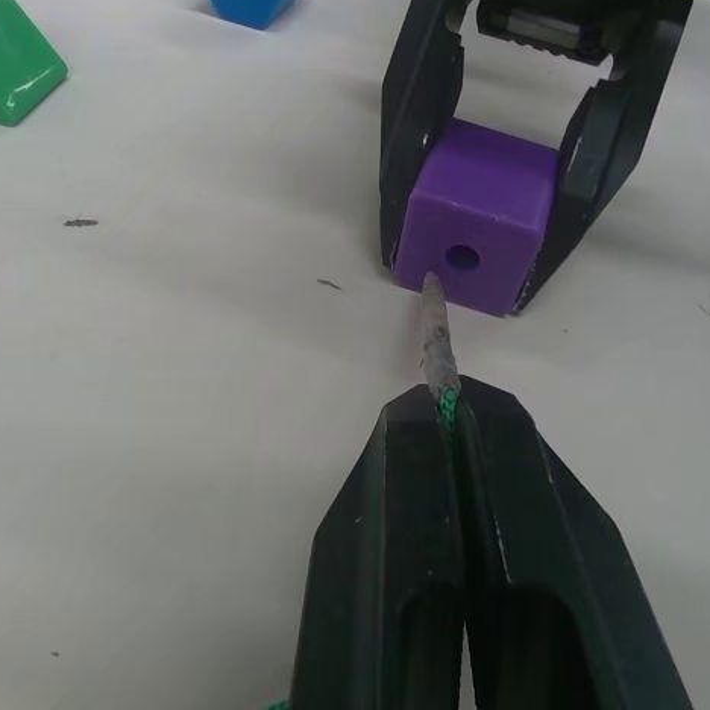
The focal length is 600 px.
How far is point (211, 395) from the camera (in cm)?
12.0
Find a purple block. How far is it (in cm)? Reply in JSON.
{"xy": [478, 205], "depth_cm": 12.3}
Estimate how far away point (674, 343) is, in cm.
14.5
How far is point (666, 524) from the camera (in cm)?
11.6
